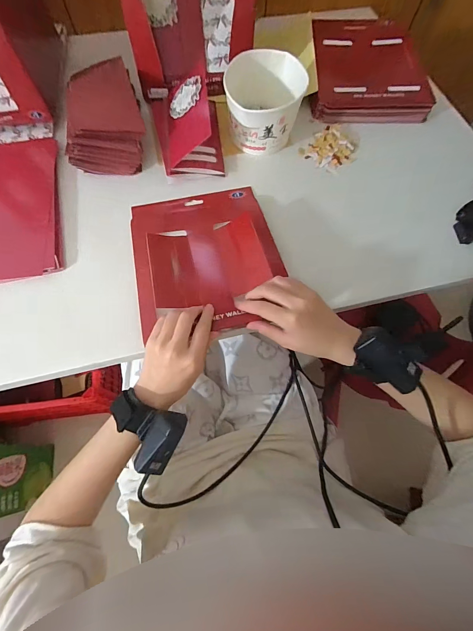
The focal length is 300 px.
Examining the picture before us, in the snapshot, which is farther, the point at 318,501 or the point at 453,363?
the point at 453,363

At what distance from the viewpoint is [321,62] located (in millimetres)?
558

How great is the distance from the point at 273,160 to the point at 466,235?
12.66 inches

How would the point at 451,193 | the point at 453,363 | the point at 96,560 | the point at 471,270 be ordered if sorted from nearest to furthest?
the point at 96,560 → the point at 471,270 → the point at 451,193 → the point at 453,363

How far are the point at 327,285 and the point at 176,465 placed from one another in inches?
13.56

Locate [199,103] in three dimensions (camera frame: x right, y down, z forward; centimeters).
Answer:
(-5.8, -33.1, 47.2)

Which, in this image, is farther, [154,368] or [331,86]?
[331,86]

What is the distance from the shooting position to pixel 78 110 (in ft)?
1.472

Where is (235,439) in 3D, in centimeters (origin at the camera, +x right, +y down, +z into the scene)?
(-0.1, 18.4, 45.0)

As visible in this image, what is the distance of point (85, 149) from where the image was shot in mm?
451

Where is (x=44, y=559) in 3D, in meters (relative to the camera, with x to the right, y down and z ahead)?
(-0.182, 0.232, 0.288)

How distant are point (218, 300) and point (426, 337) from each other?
50.7cm

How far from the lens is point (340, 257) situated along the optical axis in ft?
1.489

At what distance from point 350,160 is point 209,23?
0.342m

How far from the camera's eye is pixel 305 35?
59.5cm

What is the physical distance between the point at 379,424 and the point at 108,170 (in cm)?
75.3

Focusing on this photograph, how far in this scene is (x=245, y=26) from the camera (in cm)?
47.9

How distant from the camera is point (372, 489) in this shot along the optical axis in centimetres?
77.4

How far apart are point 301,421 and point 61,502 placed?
0.323 meters

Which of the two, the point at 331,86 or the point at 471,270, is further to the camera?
the point at 331,86

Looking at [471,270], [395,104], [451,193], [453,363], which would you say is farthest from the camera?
[453,363]

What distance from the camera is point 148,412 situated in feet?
1.092

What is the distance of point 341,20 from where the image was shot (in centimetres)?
60.5
